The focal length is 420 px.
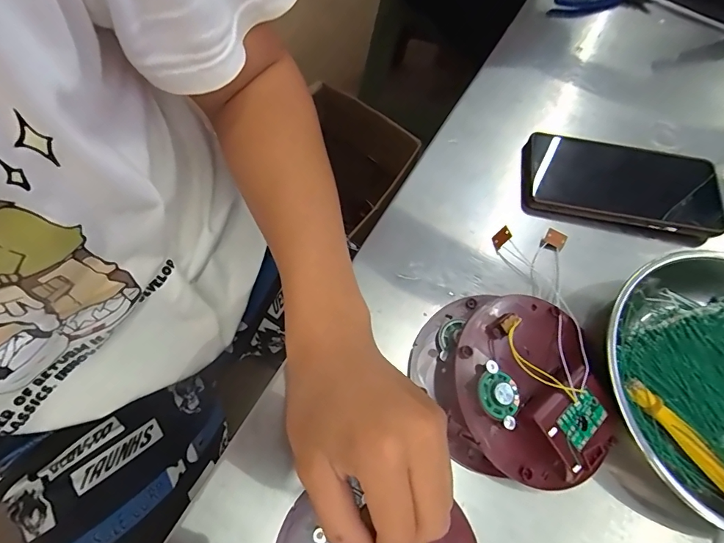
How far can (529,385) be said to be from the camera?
0.271 metres

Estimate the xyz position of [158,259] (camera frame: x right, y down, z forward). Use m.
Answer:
(-0.160, -0.010, 0.328)

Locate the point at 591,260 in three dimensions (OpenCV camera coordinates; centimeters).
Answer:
(21.4, -1.1, 38.8)

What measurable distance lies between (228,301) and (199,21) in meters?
0.249

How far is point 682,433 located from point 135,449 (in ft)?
1.422

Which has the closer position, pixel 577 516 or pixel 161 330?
pixel 577 516

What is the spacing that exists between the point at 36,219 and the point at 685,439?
1.385 ft

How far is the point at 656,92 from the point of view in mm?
616

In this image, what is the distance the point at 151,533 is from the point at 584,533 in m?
0.334

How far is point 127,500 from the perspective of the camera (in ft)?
1.160

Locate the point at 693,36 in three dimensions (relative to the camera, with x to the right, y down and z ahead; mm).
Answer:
(403, -286, 506)

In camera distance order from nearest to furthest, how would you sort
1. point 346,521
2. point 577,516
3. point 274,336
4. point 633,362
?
point 346,521
point 577,516
point 633,362
point 274,336

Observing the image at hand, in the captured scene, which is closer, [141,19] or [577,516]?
[141,19]

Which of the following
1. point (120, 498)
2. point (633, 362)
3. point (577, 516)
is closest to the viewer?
point (577, 516)

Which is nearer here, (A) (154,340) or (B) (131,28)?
(B) (131,28)

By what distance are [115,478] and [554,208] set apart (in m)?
0.441

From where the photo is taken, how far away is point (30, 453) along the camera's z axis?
36.0cm

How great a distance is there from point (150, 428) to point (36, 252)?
0.218 m

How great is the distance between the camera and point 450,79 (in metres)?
1.329

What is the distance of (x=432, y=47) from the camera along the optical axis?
4.379ft

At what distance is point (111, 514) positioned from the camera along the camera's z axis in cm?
34.5

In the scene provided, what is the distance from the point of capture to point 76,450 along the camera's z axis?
362 millimetres

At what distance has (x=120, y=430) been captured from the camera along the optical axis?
15.00 inches
